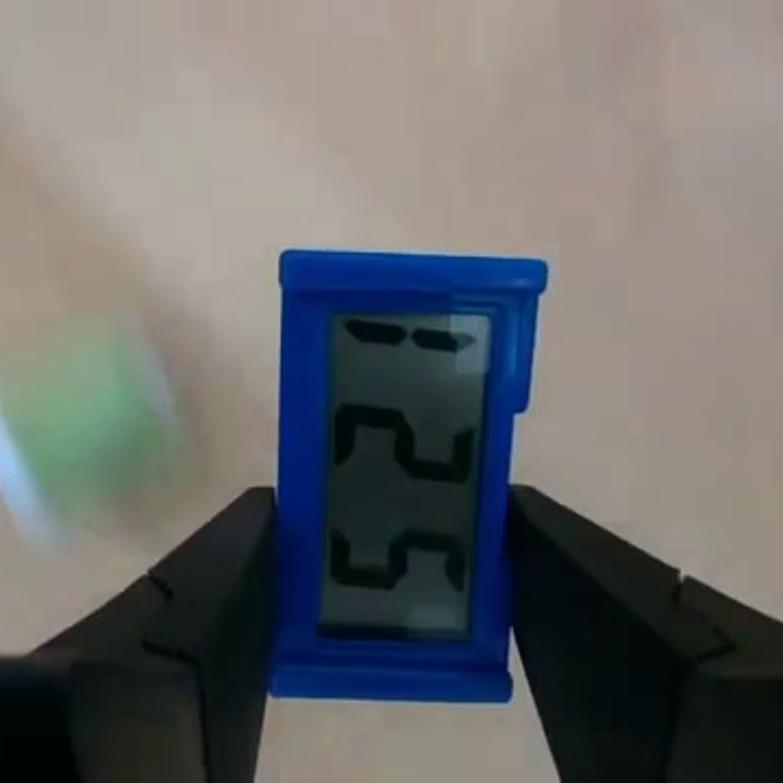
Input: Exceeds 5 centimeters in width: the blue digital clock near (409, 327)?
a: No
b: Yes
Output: a
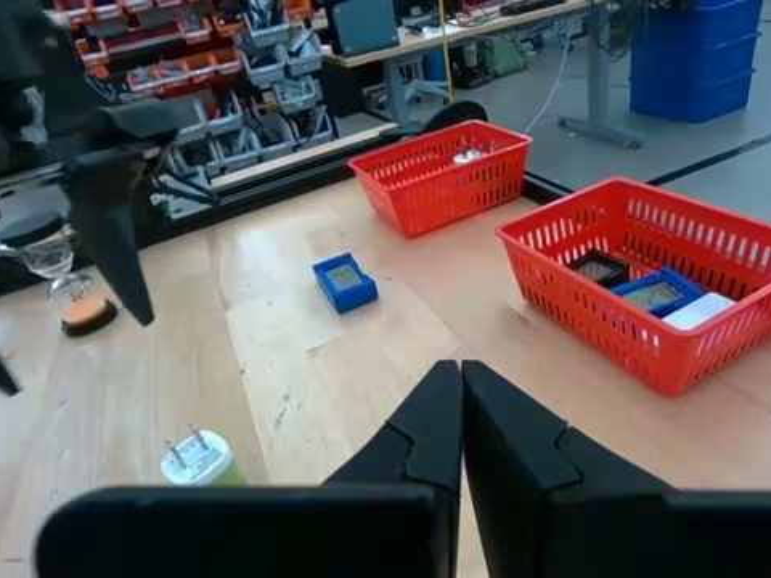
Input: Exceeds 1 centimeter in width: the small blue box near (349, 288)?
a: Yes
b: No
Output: a
